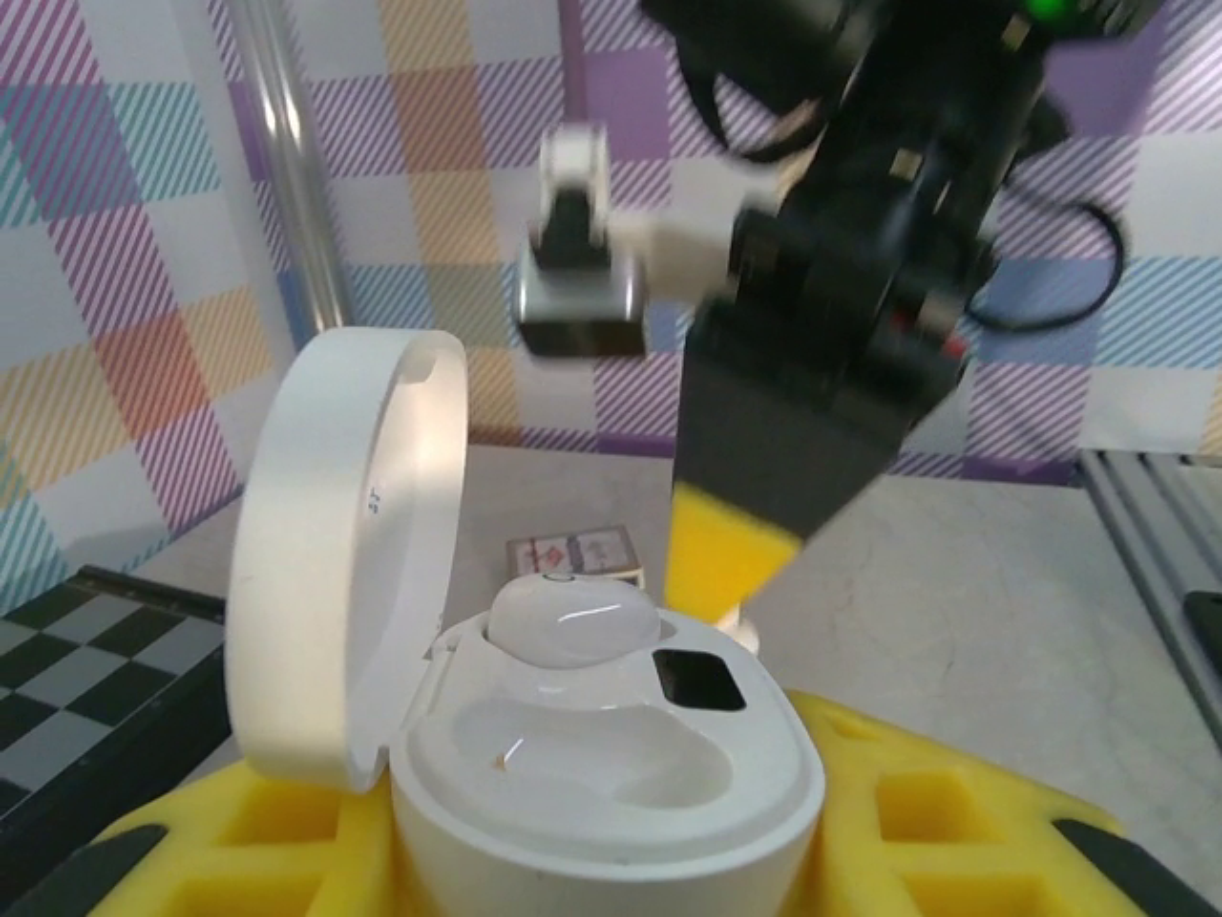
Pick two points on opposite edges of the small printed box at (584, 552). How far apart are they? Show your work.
Real span ≈ 9.2 cm
Edges: (508, 546), (636, 557)
Apparent span = √((636 - 508)² + (557 - 546)²) = 128 px
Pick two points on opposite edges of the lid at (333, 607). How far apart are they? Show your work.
Real span ≈ 3.7 cm
Edges: (305, 780), (380, 330)
Apparent span = √((380 - 305)² + (780 - 330)²) = 456 px
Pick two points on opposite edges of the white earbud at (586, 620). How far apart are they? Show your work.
Real span ≈ 1.9 cm
Edges: (489, 620), (659, 620)
Apparent span = 659 - 489 = 170 px
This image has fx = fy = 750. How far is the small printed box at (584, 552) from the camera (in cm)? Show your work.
Distance = focal length × real span / apparent span = 750 × 9.2 / 128 = 53.9 cm
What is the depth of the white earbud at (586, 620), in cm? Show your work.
Distance = focal length × real span / apparent span = 750 × 1.9 / 170 = 8.4 cm
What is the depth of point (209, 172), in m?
0.674
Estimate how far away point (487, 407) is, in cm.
82.0
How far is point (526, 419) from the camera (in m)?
0.811
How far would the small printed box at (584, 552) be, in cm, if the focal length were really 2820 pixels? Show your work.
Distance = focal length × real span / apparent span = 2820 × 9.2 / 128 = 202.7 cm
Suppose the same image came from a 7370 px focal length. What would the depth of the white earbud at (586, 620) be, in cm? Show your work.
Distance = focal length × real span / apparent span = 7370 × 1.9 / 170 = 82.4 cm
